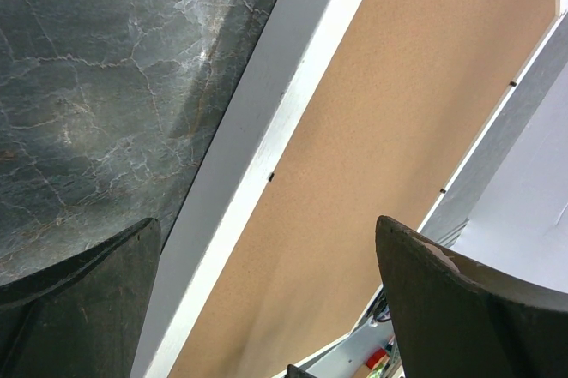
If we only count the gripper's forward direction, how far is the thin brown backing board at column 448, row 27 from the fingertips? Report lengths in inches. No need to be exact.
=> 5 in.
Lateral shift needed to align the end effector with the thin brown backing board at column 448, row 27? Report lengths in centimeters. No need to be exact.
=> Right: 11 cm.
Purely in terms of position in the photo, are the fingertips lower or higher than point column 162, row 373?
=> Higher.
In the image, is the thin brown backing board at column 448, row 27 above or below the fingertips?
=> Above.
